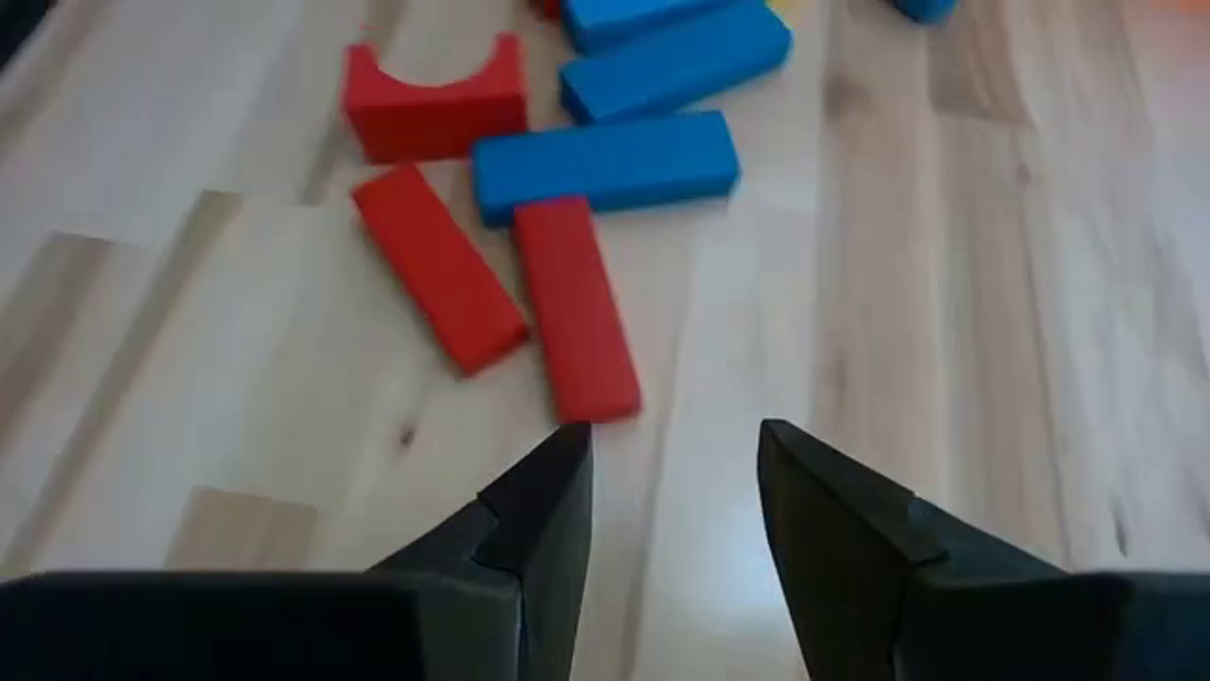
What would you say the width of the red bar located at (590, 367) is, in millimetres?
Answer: ~24 millimetres
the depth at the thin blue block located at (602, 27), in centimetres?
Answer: ~23.5 centimetres
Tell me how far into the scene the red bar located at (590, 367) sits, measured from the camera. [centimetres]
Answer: ~18.1 centimetres
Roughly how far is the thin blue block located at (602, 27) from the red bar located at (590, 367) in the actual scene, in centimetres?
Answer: ~14.0 centimetres
